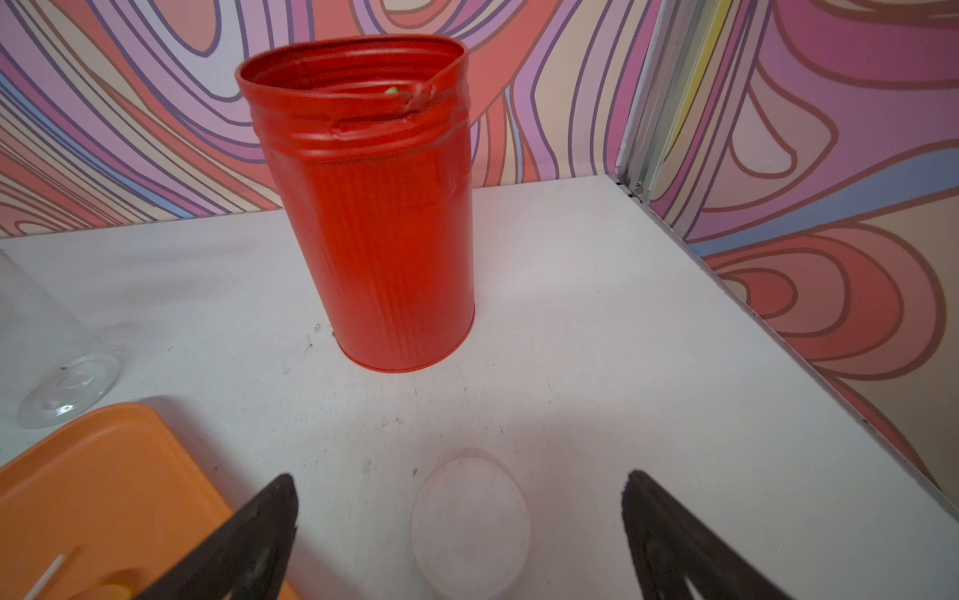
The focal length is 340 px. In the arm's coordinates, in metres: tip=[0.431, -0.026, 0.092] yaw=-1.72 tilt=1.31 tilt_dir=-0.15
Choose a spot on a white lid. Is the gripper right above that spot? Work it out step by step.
White lid: at (471, 517)
Where the gripper would land: (466, 561)
Gap right in the image ≈ 0.002 m
Gap up in the image ≈ 0.014 m
Image right, in the arm's axes = (cos(yaw), sin(yaw)) = (cos(-1.72), sin(-1.72)) = (-0.149, -0.989)
Image up, in the arm's axes = (-sin(yaw), cos(yaw)) = (0.989, -0.149)
Move = gap right * image right + gap up * image up = 0.002 * (-0.149, -0.989) + 0.014 * (0.989, -0.149) = (0.014, -0.004) m
New position = tip + move = (0.431, -0.026) + (0.014, -0.004) = (0.445, -0.030) m
Distance to move = sqrt(0.014^2 + (-0.004)^2) = 0.015 m
Lined up (within 0.02 m)? 0.015 < 0.02, so yes
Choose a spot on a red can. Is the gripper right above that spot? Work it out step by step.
Red can: at (357, 105)
Where the gripper would land: (466, 561)
Gap right in the image ≈ -0.039 m
Gap up in the image ≈ 0.095 m
Image right, in the arm's axes = (cos(yaw), sin(yaw)) = (cos(-1.72), sin(-1.72)) = (-0.149, -0.989)
Image up, in the arm's axes = (-sin(yaw), cos(yaw)) = (0.989, -0.149)
Move = gap right * image right + gap up * image up = -0.039 * (-0.149, -0.989) + 0.095 * (0.989, -0.149) = (0.100, 0.024) m
New position = tip + move = (0.431, -0.026) + (0.100, 0.024) = (0.531, -0.002) m
Distance to move = sqrt(0.100^2 + 0.024^2) = 0.103 m
Lined up (within 0.02 m)? 0.103 >= 0.02, so no
